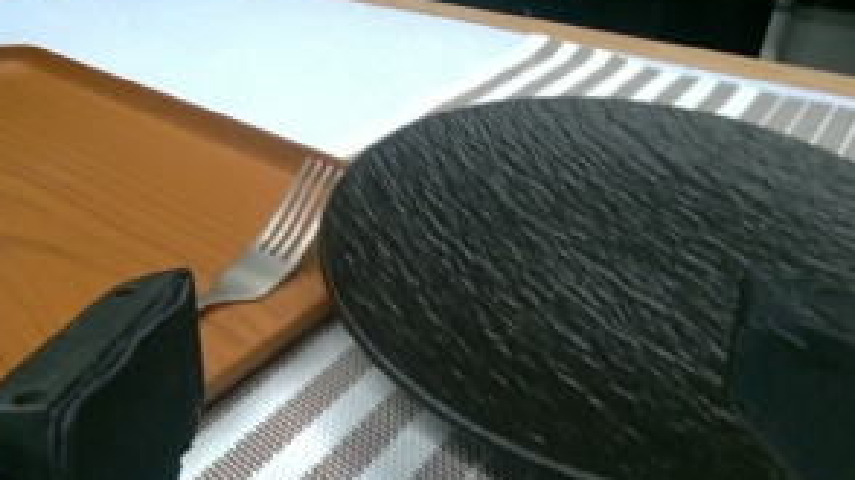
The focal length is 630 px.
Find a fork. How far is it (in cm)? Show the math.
Location: (260, 269)
Edges: (232, 301), (338, 167)
Span in the image = √((338 − 232)² + (301 − 167)²) = 171 px
Physical span ≈ 6.6 cm
Distance from the camera = focal length × physical span / span in the image = 630 × 6.6 / 171 = 24.3 cm
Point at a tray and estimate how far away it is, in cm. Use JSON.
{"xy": [10, 178], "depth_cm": 30.0}
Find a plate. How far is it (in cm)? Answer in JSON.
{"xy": [551, 228], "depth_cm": 23.2}
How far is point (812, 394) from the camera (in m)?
0.076
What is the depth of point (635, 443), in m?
0.148
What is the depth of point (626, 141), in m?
0.273
